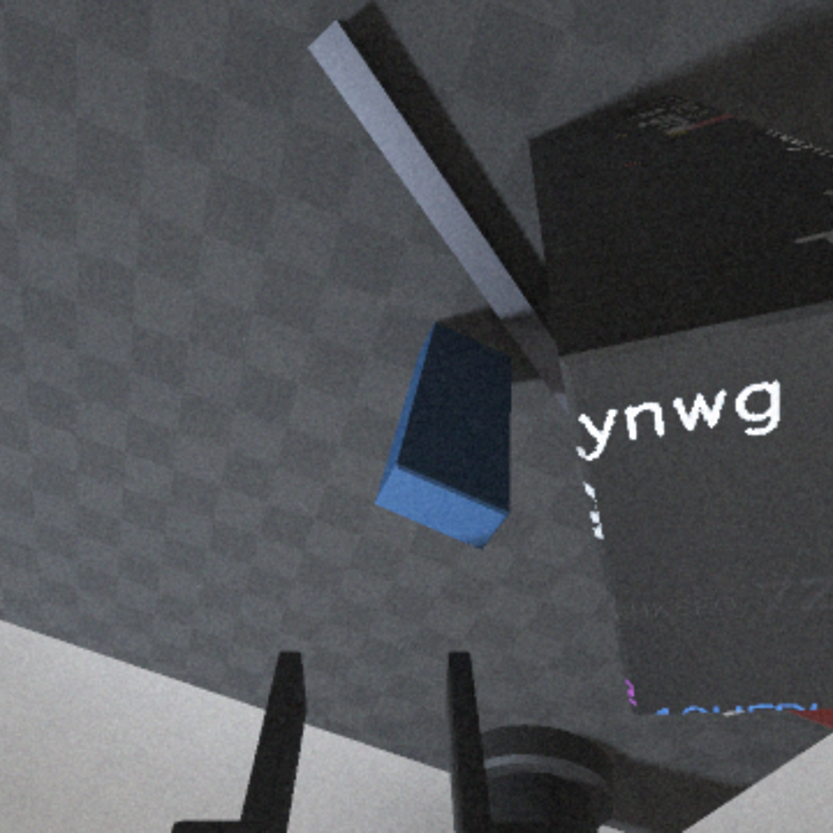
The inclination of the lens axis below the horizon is 56°.
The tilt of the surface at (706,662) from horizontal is 0°.
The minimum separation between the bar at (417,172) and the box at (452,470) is 0.008 meters.
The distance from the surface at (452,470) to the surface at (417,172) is 0.091 meters.
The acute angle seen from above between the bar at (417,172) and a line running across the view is 53°.
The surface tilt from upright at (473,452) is 0°.
